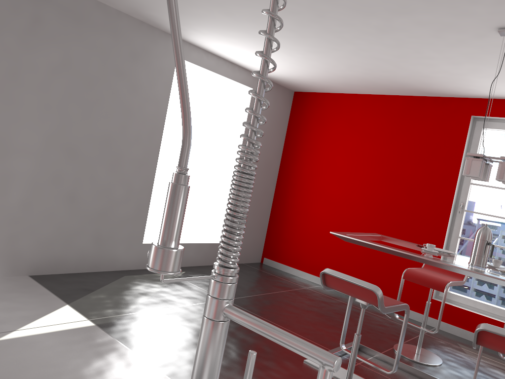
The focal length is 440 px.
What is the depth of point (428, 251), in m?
3.195
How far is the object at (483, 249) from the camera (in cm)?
292.3
